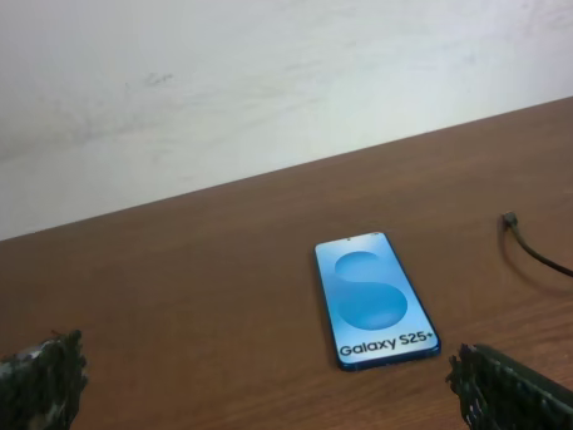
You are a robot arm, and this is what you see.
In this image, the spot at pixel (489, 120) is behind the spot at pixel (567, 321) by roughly 349 mm.
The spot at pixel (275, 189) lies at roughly 575 mm from the camera.
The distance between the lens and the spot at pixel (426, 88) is 621 mm.
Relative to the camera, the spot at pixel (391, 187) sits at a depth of 519 mm.
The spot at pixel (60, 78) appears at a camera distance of 525 mm.
